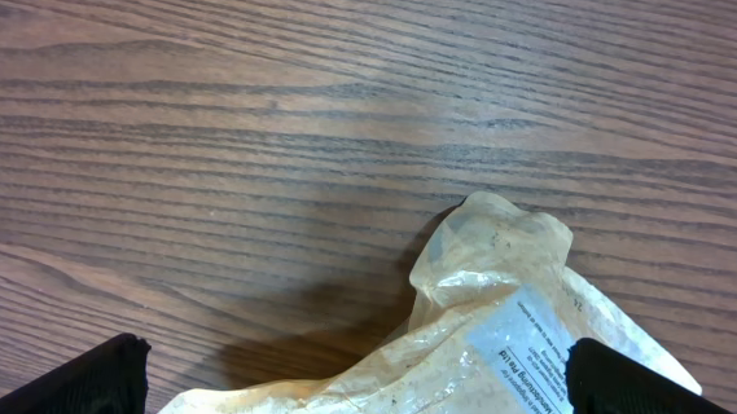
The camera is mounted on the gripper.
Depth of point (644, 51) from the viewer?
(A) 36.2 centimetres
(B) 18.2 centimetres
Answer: B
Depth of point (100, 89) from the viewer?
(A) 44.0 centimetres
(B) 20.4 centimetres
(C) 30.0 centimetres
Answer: B
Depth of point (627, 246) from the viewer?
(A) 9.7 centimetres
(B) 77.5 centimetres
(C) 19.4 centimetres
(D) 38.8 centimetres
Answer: C
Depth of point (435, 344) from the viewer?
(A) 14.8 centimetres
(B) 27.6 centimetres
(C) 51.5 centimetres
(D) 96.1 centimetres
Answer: A
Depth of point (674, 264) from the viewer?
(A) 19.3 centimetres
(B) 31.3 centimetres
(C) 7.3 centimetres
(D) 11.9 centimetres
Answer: A
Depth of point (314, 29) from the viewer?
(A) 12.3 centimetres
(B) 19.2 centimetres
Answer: B
